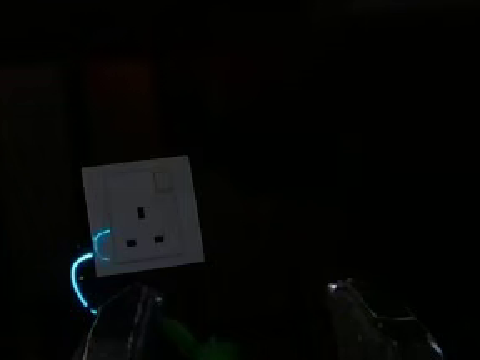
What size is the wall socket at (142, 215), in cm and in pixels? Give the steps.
Physical size: about 8.4 cm
Edges: (135, 161), (150, 268)
Size in pixels = sqrt((150 - 135)^2 + (268 - 161)^2) = 108 px
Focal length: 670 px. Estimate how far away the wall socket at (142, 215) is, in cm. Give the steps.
Depth = focal length * physical size / size in pixels = 670 * 8.4 / 108 = 52.1 cm
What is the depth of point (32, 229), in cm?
51.2
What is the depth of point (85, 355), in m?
0.085
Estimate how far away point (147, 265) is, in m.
0.514
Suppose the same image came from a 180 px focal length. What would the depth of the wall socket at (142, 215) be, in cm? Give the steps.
Depth = focal length * physical size / size in pixels = 180 * 8.4 / 108 = 14.0 cm
